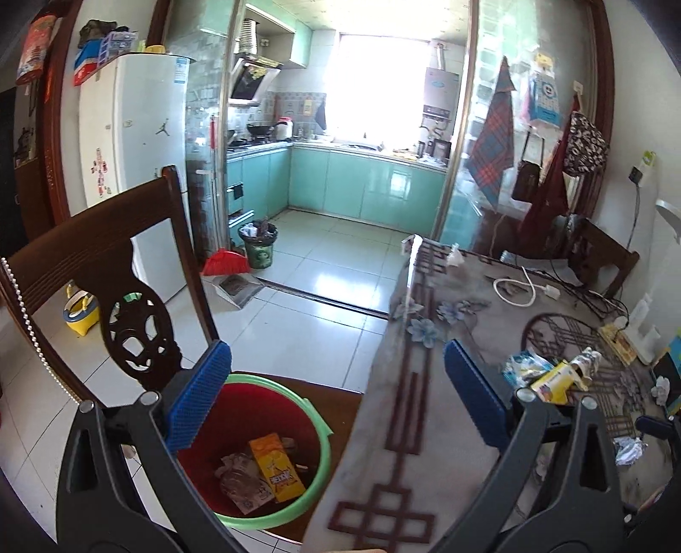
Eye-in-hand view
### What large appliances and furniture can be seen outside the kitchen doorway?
A white fridge, a table and wooden chairs.

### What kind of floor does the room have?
Shiny, light-coloured tiles.

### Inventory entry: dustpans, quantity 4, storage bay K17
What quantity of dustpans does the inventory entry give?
4 dustpans

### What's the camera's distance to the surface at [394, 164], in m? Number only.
2.40

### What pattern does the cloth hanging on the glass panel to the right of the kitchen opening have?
It has a plaid pattern of crossing lines.

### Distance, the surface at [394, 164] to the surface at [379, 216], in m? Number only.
0.58

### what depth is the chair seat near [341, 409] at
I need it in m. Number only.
0.58

